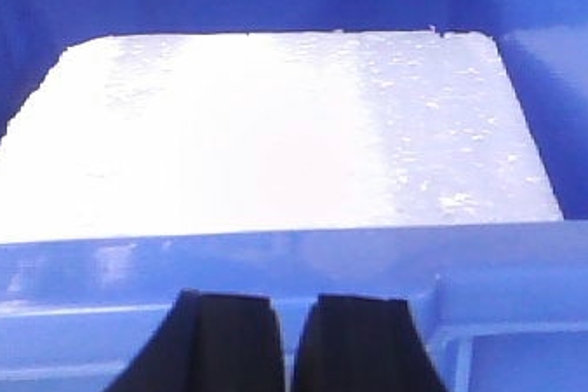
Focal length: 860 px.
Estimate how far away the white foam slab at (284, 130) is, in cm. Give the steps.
Physical size ~ 24.1 cm
Edges: (2, 142), (525, 121)
Size in the image = sqrt((525 - 2)**2 + (142 - 121)**2) = 523 px
Depth = focal length * physical size / size in the image = 860 * 24.1 / 523 = 39.6 cm
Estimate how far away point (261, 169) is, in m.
0.366
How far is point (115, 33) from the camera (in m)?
0.623
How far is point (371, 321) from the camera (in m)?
0.112
